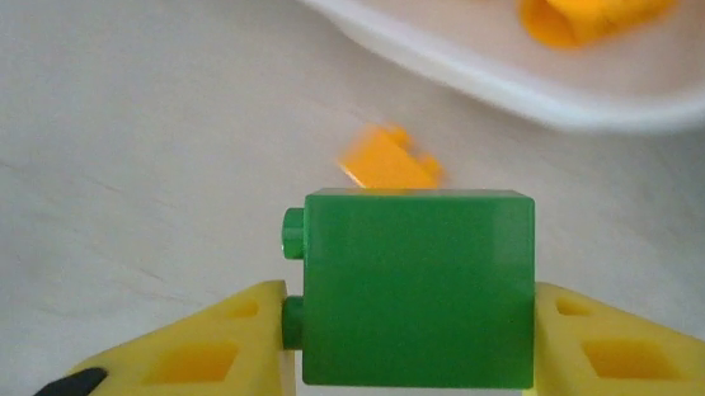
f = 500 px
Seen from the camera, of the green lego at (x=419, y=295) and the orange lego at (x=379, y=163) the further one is the orange lego.
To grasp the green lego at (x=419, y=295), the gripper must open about 3.7 cm.
